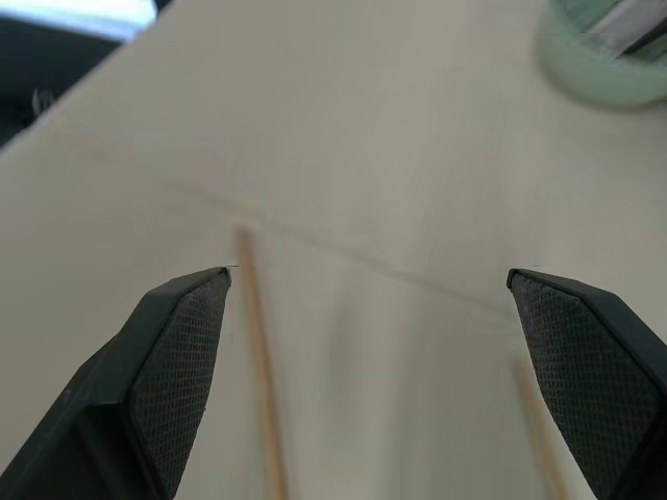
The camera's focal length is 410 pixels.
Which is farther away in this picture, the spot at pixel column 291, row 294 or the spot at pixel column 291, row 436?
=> the spot at pixel column 291, row 294
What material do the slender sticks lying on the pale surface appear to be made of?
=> They appear to be made of wood.
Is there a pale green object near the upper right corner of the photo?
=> Yes, there is.
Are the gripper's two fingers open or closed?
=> The gripper's two fingers are open.
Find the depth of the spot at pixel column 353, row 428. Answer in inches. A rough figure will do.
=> approximately 8 in
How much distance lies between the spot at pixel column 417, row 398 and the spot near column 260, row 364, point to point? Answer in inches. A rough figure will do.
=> approximately 3 in
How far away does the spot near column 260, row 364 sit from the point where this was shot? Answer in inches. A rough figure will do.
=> approximately 8 in
